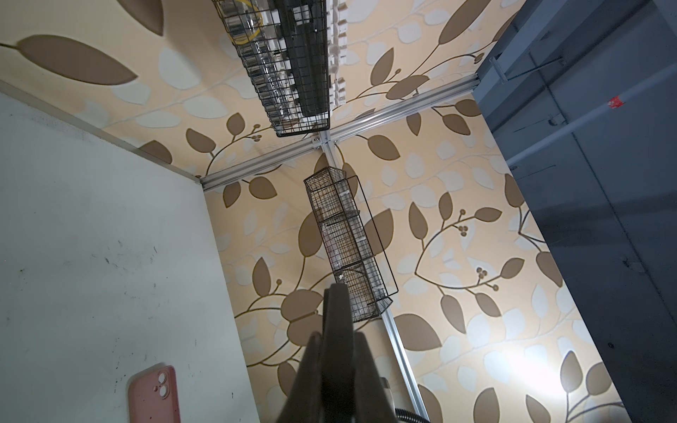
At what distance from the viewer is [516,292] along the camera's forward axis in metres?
0.696

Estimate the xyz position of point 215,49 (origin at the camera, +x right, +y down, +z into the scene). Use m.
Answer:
(-0.207, -0.257, 0.398)

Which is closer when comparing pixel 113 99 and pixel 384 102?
pixel 113 99

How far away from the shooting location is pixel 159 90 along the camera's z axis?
1.408ft

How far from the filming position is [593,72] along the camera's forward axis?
2.163 meters

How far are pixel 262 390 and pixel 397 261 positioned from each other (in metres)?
0.533

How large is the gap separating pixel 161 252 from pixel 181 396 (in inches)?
9.77

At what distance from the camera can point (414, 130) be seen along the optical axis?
0.793m

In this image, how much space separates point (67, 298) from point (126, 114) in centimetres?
31.7

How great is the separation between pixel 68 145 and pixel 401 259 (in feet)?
2.448

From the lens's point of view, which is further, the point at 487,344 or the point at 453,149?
the point at 453,149

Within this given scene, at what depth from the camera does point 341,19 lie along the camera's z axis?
242mm

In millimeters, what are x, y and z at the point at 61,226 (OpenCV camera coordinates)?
(-379, 18, 322)

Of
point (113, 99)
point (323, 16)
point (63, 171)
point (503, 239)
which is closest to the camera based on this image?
point (323, 16)

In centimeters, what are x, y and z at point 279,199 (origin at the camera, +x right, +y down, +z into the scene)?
(-19.4, -3.7, 78.1)

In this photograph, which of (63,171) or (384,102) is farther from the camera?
(384,102)

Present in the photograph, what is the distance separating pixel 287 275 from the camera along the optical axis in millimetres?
740

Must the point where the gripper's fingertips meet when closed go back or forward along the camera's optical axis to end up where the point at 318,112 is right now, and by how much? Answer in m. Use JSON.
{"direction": "forward", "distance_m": 0.255}

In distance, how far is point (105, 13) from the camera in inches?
11.98

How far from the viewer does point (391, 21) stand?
474mm

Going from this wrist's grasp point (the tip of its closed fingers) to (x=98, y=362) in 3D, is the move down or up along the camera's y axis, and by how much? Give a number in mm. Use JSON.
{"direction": "down", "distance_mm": 135}

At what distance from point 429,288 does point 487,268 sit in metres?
0.184

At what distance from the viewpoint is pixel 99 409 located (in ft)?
0.972

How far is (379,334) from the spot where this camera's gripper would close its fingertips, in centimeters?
67.2

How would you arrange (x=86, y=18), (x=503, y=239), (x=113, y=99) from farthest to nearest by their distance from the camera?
(x=503, y=239) → (x=113, y=99) → (x=86, y=18)

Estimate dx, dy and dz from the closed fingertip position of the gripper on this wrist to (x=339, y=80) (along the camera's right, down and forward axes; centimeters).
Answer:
(0.3, -22.1, 23.5)

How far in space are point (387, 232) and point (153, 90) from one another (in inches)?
25.10
